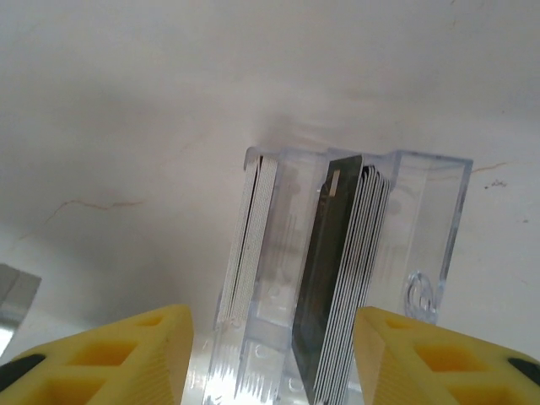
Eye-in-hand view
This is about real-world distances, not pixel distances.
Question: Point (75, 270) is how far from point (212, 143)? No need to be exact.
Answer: I get 0.15 metres.

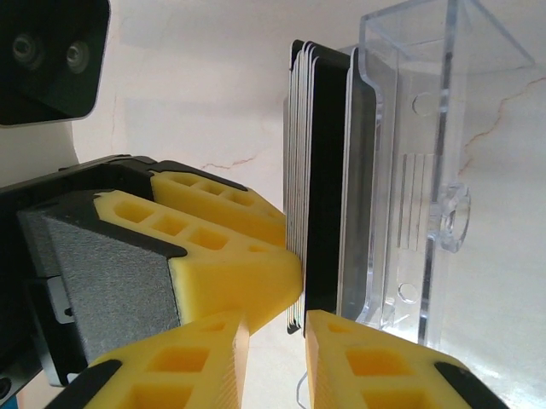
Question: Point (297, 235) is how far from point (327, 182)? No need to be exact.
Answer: I get 0.02 metres.

